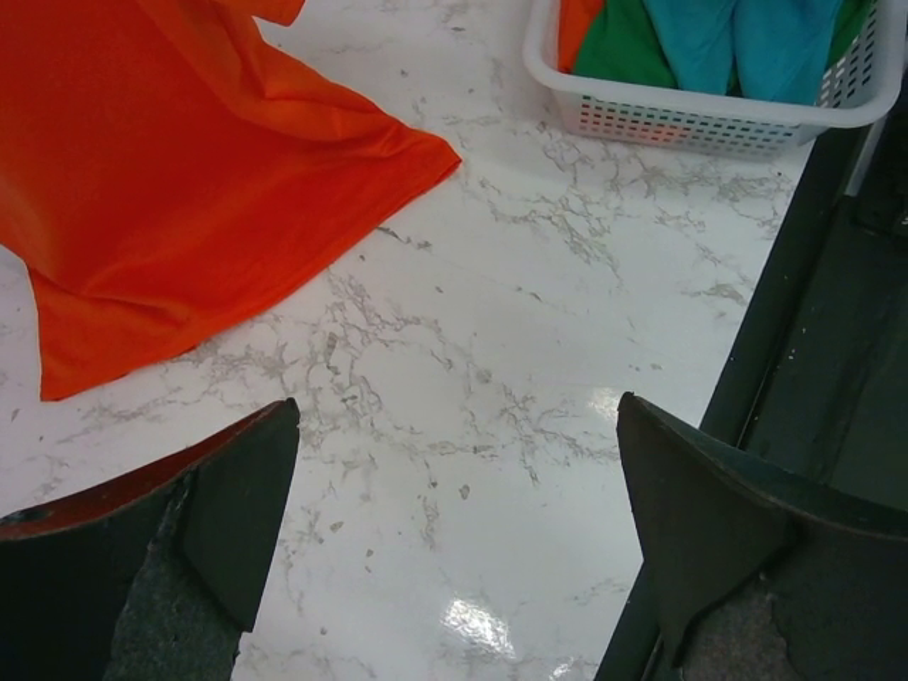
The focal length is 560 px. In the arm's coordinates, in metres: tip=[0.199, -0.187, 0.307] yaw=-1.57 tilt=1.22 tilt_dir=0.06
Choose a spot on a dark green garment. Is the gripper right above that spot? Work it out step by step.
Dark green garment: at (619, 50)
Where the gripper would land: (515, 494)
Offset right in the picture ≈ 0.097 m
Offset up in the picture ≈ 0.331 m
Picture right, in the arm's axes = (cos(yaw), sin(yaw)) = (cos(-1.57), sin(-1.57)) = (0.001, -1.000)
Picture up, in the arm's axes = (-sin(yaw), cos(yaw)) = (1.000, 0.001)
Move = offset right · picture right + offset up · picture up = 0.097 · (0.001, -1.000) + 0.331 · (1.000, 0.001) = (0.331, -0.097) m
Goal = tip + move = (0.199, -0.187) + (0.331, -0.097) = (0.530, -0.284) m
Distance to move = √(0.331² + (-0.097)²) = 0.345 m
Lined up (within 0.02 m)? 0.345 ≥ 0.02, so no
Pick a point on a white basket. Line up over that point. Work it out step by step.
White basket: at (673, 119)
Where the gripper would land: (515, 494)
Offset right in the picture ≈ 0.139 m
Offset up in the picture ≈ 0.285 m
Picture right, in the arm's axes = (cos(yaw), sin(yaw)) = (cos(-1.57), sin(-1.57)) = (0.001, -1.000)
Picture up, in the arm's axes = (-sin(yaw), cos(yaw)) = (1.000, 0.001)
Move = offset right · picture right + offset up · picture up = 0.139 · (0.001, -1.000) + 0.285 · (1.000, 0.001) = (0.285, -0.139) m
Goal = tip + move = (0.199, -0.187) + (0.285, -0.139) = (0.484, -0.326) m
Distance to move = √(0.285² + (-0.139)²) = 0.317 m
Lined up before moving (within 0.02 m)? 0.317 ≥ 0.02, so no
